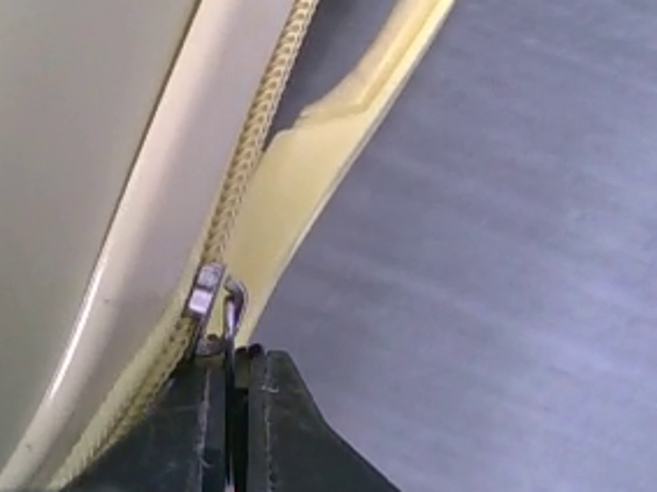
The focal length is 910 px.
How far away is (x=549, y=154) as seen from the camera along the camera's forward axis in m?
0.247

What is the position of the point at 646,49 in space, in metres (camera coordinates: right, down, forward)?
(0.084, -0.052, 0.249)

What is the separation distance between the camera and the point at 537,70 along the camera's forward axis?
0.813ft

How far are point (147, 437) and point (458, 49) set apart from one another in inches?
6.82

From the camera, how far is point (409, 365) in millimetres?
245

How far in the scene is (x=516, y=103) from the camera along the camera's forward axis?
247 mm

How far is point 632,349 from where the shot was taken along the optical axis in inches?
9.68

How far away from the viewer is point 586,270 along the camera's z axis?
0.809 ft

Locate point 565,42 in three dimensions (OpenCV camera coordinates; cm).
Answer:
(6.3, -5.4, 24.8)

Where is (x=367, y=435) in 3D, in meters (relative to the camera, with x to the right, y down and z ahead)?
(0.010, 0.051, 0.244)

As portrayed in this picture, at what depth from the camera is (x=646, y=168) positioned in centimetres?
24.7

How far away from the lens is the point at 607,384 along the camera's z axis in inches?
9.68

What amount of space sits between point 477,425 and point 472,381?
0.012 m

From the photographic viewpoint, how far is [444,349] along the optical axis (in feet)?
0.804
